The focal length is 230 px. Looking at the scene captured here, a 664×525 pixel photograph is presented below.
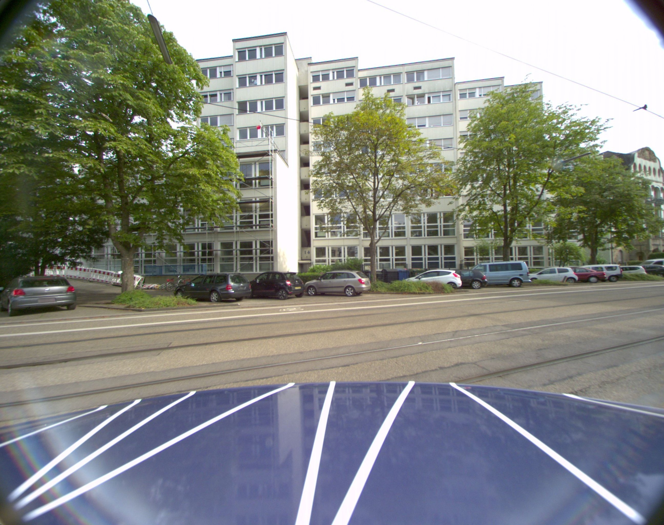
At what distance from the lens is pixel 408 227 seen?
88.9 ft

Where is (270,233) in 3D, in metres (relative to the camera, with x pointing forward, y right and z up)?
(19.45, -5.21, 2.66)

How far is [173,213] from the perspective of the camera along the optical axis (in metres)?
12.9

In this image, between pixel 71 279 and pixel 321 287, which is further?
pixel 71 279

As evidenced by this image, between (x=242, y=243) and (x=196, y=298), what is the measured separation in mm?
11413

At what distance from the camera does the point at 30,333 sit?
22.3ft

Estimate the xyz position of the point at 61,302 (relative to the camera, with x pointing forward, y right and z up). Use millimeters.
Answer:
(9273, -10799, -1471)

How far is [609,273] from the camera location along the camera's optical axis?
2248cm

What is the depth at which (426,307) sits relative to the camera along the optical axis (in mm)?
11885

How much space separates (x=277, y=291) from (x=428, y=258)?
792 inches

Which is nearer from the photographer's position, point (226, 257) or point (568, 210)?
point (226, 257)

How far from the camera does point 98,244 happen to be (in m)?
15.2

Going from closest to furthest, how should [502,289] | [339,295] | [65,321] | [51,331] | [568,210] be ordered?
[51,331] → [65,321] → [339,295] → [502,289] → [568,210]

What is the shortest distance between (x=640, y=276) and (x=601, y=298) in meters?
19.0

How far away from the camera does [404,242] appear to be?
1068 inches

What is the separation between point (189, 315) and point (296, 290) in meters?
5.00

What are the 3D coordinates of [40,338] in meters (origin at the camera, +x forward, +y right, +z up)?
(6.29, -7.90, -1.98)

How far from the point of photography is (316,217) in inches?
1124

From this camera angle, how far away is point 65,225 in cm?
1308

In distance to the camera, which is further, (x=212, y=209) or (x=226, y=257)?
(x=226, y=257)

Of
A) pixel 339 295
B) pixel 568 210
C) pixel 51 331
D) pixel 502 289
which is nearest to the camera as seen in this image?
pixel 51 331

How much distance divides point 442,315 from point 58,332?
504 inches

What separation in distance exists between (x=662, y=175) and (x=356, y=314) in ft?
211
